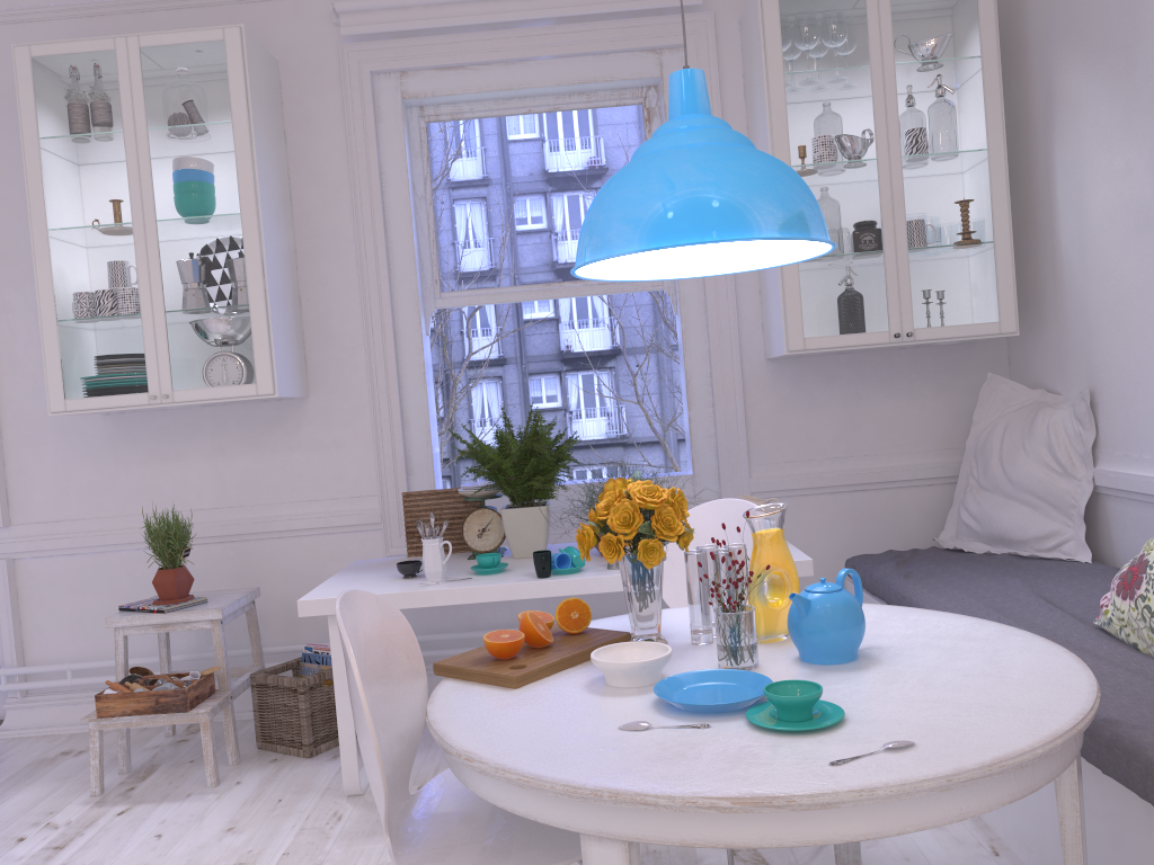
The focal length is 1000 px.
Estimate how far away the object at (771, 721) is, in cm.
151.1
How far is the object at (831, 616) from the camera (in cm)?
183.6
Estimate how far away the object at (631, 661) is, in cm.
179.1
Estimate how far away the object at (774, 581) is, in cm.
200.2
